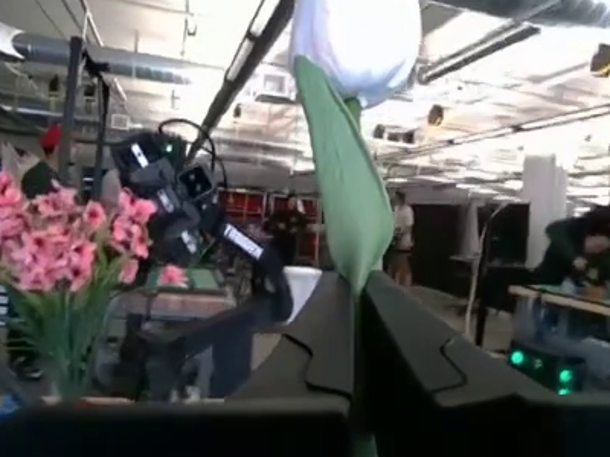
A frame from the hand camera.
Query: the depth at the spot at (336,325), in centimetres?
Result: 7.9 centimetres
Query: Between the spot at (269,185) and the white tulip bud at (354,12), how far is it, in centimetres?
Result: 561.7 centimetres
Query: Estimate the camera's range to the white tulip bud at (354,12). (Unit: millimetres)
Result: 112 millimetres
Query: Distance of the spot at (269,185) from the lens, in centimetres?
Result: 569.4 centimetres
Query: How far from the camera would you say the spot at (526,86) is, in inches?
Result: 194.0 inches
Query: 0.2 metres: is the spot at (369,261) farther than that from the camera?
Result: No
